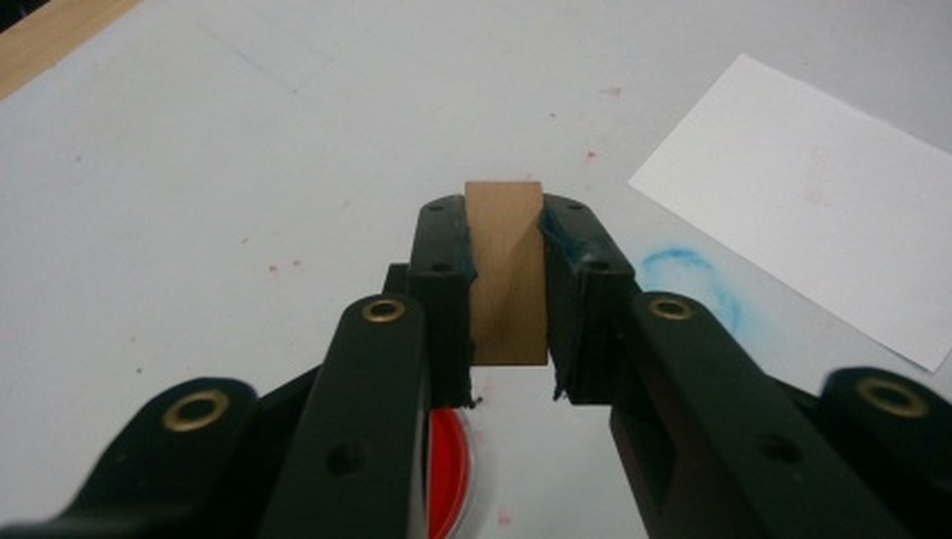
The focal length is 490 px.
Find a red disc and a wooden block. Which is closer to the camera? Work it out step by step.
Red disc: at (450, 466), depth ≈ 18.0 cm
Wooden block: at (504, 203), depth ≈ 10.4 cm
Compare the depths: 10.4 < 18.0
Answer: wooden block
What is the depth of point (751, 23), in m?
0.271
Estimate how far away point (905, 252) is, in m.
0.212
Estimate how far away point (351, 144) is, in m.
0.263
